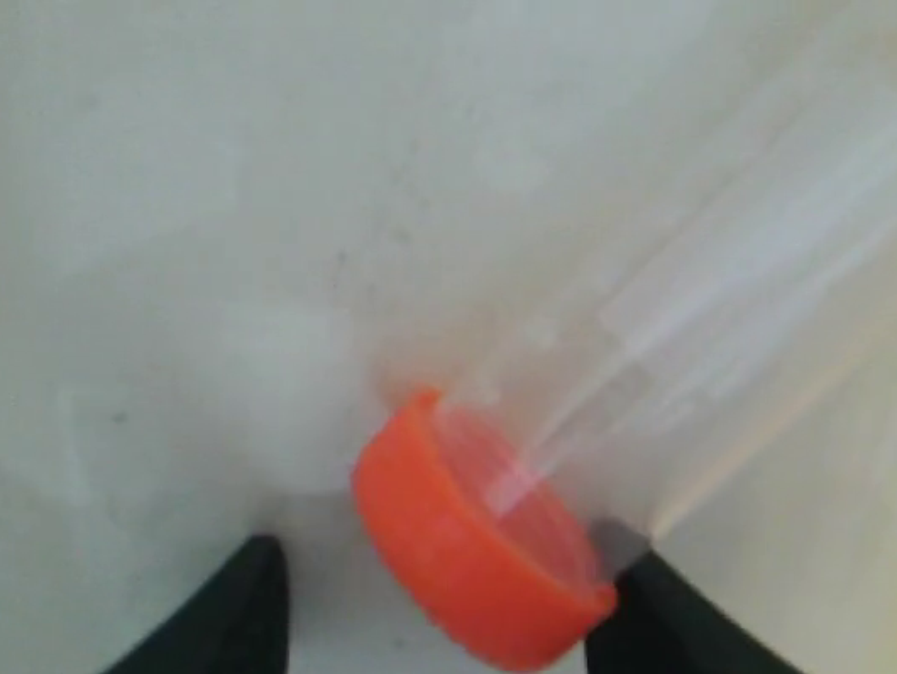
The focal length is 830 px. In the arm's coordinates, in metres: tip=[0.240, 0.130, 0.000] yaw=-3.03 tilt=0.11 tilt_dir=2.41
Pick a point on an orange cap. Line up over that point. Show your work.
Orange cap: at (469, 566)
Where the gripper would land: (433, 582)
Gap right in the image ≈ 0.001 m
Gap up in the image ≈ 0.024 m
Image right, in the arm's axes = (cos(yaw), sin(yaw)) = (cos(-3.03), sin(-3.03)) = (-0.994, -0.111)
Image up, in the arm's axes = (-sin(yaw), cos(yaw)) = (0.111, -0.994)
Move = gap right × image right + gap up × image up = 0.001 × (-0.994, -0.111) + 0.024 × (0.111, -0.994) = (0.002, -0.024) m
Target = tip + move = (0.240, 0.130) + (0.002, -0.024) = (0.242, 0.106) m
Length of the move = √(0.002² + (-0.024)²) = 0.024 m
Lined up to begin with (within 0.02 m)? 0.024 ≥ 0.02, so no
